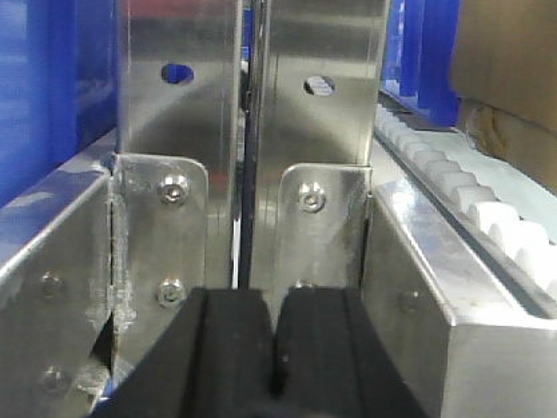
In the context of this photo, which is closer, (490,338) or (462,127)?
(490,338)

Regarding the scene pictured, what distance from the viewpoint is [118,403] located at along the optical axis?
75 millimetres

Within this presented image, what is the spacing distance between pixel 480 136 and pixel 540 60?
0.452ft

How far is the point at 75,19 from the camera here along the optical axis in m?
0.295

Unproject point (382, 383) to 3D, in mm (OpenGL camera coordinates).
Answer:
(12, -20, -80)

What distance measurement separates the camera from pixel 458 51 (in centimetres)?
58.5

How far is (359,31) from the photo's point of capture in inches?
9.41

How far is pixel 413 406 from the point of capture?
76mm

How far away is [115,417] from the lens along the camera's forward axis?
7.2 centimetres

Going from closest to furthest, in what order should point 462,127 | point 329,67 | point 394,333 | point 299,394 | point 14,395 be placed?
1. point 299,394
2. point 14,395
3. point 394,333
4. point 329,67
5. point 462,127

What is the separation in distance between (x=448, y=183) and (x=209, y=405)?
14.43 inches

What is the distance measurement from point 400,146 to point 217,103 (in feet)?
0.974

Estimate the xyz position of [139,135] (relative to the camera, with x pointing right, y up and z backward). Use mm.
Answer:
(-53, 28, -250)

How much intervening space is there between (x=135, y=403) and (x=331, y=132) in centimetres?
18.5

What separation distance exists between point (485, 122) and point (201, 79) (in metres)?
0.341

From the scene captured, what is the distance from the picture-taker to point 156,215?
26.3 cm

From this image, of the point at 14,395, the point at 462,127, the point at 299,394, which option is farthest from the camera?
the point at 462,127

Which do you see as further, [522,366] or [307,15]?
[307,15]

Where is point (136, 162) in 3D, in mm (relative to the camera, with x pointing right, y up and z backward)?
(-55, 18, -254)

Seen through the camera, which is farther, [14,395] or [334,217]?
[334,217]

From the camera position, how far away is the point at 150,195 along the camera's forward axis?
259 millimetres

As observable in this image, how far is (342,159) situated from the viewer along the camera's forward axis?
0.847ft

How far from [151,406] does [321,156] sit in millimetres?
186
